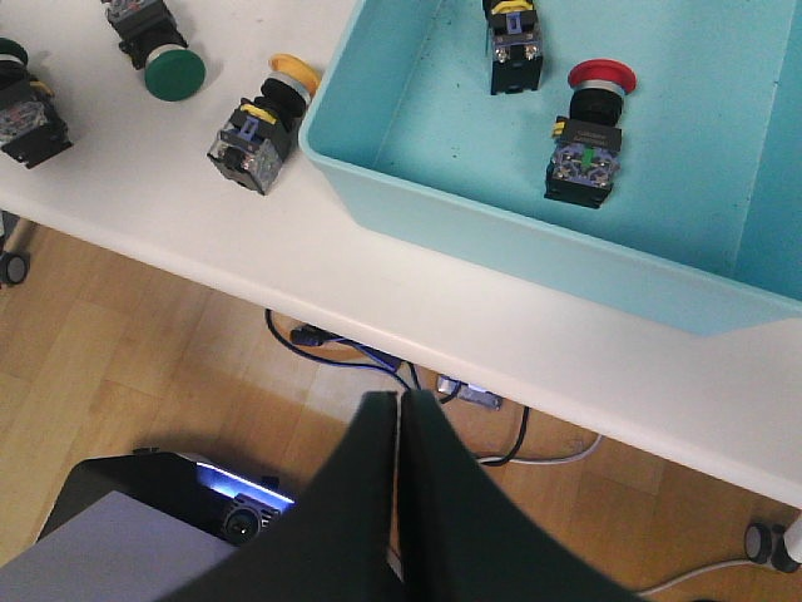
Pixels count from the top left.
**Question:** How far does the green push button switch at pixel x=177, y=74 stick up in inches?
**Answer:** About 1.3 inches

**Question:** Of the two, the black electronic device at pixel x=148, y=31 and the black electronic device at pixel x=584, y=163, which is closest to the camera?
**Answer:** The black electronic device at pixel x=584, y=163

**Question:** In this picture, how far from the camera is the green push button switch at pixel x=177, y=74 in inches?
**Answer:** About 15.3 inches

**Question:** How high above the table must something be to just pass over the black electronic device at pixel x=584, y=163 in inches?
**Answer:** About 1.7 inches

